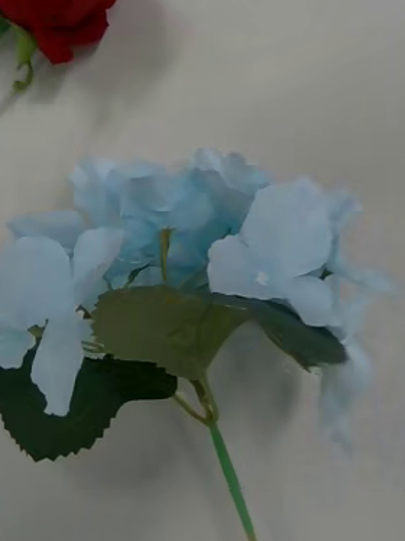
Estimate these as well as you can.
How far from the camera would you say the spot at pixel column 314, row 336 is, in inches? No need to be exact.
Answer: 7 in
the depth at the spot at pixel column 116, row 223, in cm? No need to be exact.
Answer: 21 cm
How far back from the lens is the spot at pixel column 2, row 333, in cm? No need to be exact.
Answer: 21 cm
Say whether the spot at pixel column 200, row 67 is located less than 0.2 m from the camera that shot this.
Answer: nope
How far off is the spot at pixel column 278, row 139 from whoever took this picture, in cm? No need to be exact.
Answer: 28 cm
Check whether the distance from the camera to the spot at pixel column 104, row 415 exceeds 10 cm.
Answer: yep
